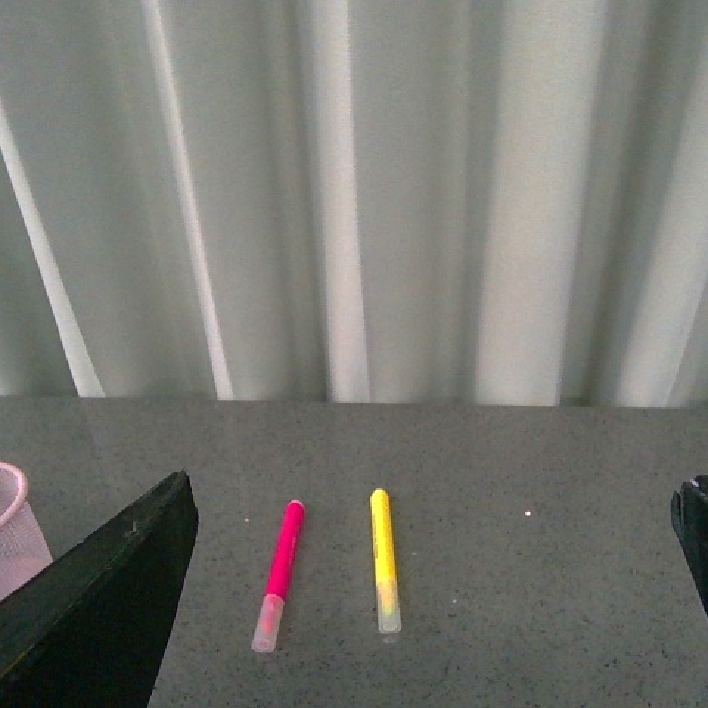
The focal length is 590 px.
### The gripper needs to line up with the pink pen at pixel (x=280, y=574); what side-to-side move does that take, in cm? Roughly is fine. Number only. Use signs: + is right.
-8

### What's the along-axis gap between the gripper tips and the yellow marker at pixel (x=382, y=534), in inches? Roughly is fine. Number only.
10

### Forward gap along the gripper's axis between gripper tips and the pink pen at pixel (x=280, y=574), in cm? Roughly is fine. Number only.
22

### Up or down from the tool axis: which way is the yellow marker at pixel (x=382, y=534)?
down

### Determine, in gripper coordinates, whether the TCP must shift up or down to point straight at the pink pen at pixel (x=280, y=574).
down

